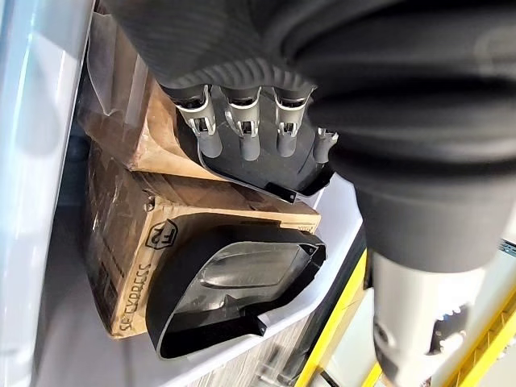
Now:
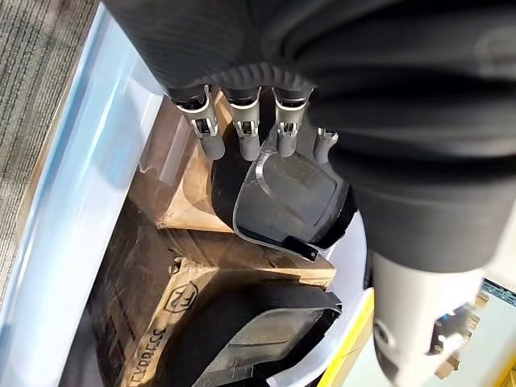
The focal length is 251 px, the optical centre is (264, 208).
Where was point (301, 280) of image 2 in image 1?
[283, 225]
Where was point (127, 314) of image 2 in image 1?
[115, 256]
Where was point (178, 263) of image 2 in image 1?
[152, 201]
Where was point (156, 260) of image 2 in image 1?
[134, 203]
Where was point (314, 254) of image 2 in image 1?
[292, 196]
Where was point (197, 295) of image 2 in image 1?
[177, 233]
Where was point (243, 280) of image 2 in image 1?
[223, 221]
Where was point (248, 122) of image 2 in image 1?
on the gripper
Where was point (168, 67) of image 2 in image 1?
on the gripper
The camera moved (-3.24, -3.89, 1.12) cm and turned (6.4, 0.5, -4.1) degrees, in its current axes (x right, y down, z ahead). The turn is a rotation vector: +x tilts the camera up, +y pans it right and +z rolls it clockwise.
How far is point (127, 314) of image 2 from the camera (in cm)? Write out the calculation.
In image 1: (115, 256)
Lens distortion: small
Corrected for the turn = (115, 256) rotated by (-6.4, -0.5, 4.1) degrees = (104, 275)
Parallax in y = 275 - 314 = -39 px
Pixels from centre = 275 - 208 = 67 px
Depth = (focal length × move down - pixels from centre × move ahead) / parallax = (251 × (-3.89) - 67 × 1.12) / (-39) = (-976.39 - 75.04) / (-39) = -1051.43 / (-39) = 27.0 cm
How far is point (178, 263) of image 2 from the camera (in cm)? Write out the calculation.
In image 1: (152, 201)
Lens distortion: small
Corrected for the turn = (152, 201) rotated by (-6.4, -0.5, 4.1) degrees = (149, 221)
Parallax in y = 221 - 263 = -42 px
Pixels from centre = 221 - 208 = 13 px
Depth = (focal length × move down - pixels from centre × move ahead) / parallax = (251 × (-3.89) - 13 × 1.12) / (-42) = (-976.39 - 14.56) / (-42) = -990.95 / (-42) = 23.6 cm
